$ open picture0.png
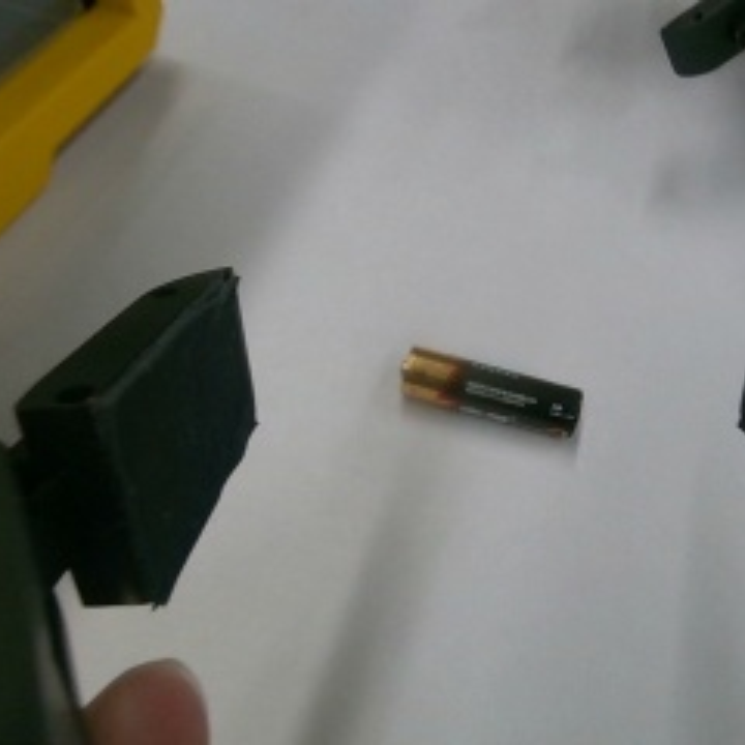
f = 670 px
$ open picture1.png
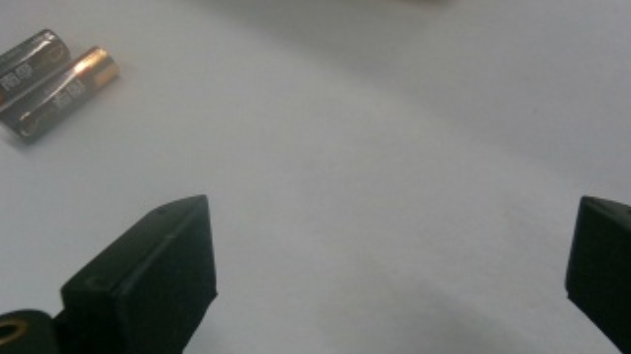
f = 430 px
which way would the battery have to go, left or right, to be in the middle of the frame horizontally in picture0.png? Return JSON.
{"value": "left"}
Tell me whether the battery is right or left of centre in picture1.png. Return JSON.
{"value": "left"}
